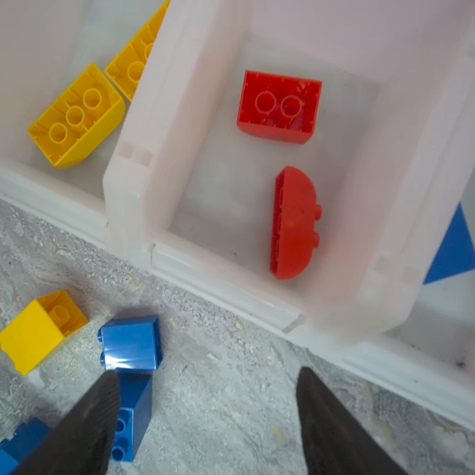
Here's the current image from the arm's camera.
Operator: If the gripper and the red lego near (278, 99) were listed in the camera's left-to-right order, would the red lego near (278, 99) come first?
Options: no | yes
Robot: no
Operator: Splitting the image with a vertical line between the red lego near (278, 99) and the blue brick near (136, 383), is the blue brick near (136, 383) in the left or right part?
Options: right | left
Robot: left
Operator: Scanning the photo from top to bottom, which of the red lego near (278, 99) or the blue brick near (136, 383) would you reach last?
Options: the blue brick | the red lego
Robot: the blue brick
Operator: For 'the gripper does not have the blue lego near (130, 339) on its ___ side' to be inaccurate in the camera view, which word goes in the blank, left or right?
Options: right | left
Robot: left
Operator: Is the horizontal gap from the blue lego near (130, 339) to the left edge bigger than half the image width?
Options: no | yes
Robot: no
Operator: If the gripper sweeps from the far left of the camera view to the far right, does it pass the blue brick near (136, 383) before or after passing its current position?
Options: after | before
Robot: before
